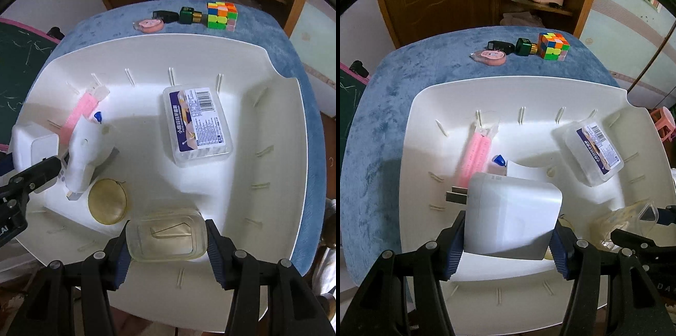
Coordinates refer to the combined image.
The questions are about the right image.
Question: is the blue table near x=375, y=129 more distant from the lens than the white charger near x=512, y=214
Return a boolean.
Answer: True

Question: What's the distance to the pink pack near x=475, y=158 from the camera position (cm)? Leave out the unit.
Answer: 18.6

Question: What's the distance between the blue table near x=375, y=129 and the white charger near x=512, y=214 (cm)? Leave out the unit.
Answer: 29.6

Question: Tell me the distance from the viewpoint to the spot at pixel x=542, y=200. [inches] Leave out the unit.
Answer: 3.3

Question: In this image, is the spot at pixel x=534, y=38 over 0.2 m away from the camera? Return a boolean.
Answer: True

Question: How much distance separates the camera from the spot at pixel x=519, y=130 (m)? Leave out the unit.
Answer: 0.222

